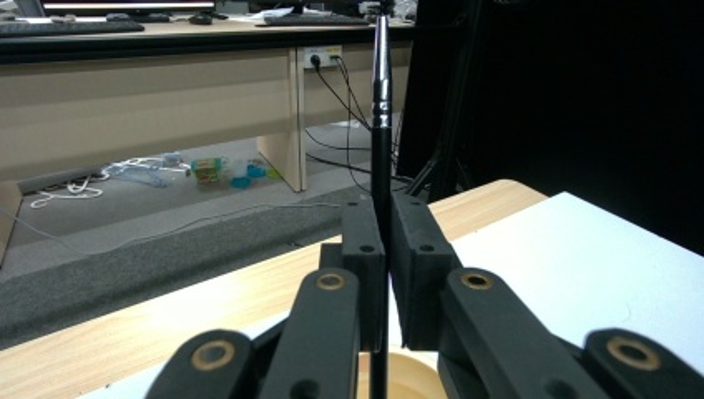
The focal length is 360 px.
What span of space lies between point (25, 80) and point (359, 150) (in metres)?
1.566

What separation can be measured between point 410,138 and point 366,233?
4.687 ft

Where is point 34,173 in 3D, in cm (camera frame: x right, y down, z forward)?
(-105.4, -8.6, 118.5)

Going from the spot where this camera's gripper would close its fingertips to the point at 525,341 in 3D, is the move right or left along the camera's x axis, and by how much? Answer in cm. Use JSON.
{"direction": "right", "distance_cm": 1.7}

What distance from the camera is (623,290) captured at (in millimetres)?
375

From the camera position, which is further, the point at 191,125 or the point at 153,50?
the point at 191,125

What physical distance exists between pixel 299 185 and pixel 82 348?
1.492 metres

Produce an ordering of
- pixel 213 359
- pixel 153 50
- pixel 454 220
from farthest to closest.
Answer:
pixel 153 50, pixel 454 220, pixel 213 359

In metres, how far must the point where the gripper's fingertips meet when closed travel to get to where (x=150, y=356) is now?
0.304

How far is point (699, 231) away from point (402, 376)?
93.2cm

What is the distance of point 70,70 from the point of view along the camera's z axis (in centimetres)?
110.1

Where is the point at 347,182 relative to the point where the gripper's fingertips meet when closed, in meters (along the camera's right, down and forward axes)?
(-0.032, -0.102, 1.816)

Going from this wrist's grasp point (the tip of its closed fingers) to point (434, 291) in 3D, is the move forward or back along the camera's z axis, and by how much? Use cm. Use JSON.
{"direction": "back", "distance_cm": 3.4}

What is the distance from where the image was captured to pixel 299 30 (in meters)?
0.933

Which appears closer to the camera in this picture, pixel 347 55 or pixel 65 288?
pixel 65 288

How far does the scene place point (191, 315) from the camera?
0.355 m

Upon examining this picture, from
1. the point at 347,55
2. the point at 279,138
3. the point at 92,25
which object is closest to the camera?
the point at 92,25

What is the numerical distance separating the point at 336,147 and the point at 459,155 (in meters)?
1.020

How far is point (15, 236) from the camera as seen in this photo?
143.4 centimetres

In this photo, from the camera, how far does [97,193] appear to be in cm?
172.4

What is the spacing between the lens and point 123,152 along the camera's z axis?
1303mm

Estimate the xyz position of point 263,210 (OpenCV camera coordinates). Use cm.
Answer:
(-41.2, 4.9, 167.6)

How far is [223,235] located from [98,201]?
67.6cm

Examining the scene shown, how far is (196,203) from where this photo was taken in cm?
169.1

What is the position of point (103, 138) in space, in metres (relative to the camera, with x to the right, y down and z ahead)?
(-0.862, -0.212, 1.242)

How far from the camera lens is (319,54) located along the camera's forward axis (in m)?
1.474

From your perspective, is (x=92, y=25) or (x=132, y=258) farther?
(x=132, y=258)
